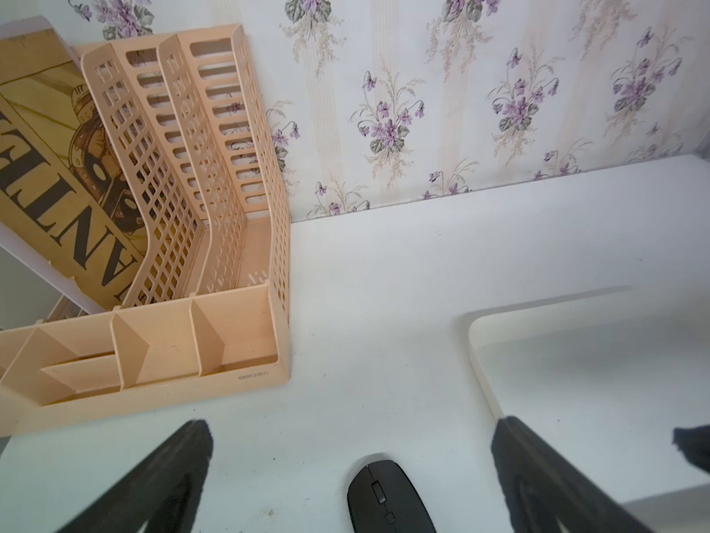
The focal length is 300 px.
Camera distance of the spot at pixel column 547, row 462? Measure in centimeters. Estimated at 7.2 centimeters.
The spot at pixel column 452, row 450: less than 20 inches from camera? Yes.
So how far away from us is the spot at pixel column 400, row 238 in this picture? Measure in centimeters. Roughly 49.4 centimeters.
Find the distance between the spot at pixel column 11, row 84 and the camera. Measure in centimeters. 27.3 centimeters from the camera.
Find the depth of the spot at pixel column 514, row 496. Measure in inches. 3.3 inches from the camera.
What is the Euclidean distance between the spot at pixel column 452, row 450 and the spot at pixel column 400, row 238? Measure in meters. Around 0.294 meters.
